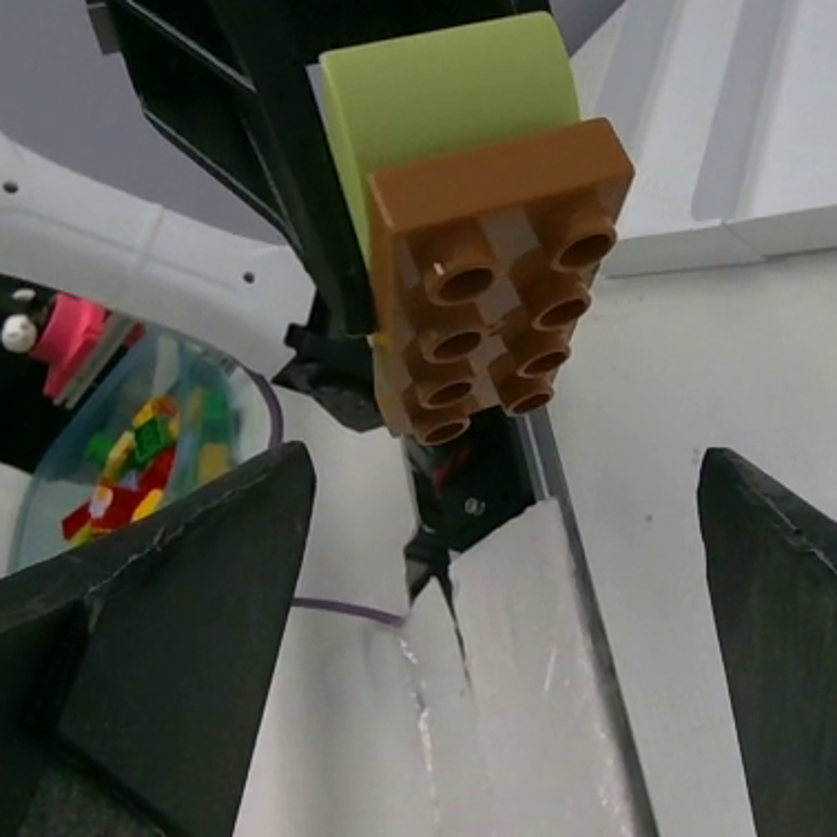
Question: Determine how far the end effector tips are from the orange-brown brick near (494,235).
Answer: 5.5 cm.

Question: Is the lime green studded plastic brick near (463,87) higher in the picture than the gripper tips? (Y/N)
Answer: Y.

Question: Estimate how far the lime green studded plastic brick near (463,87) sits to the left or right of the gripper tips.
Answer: Left by 0.4 cm.

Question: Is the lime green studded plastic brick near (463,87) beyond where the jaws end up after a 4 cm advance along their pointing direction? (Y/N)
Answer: N.

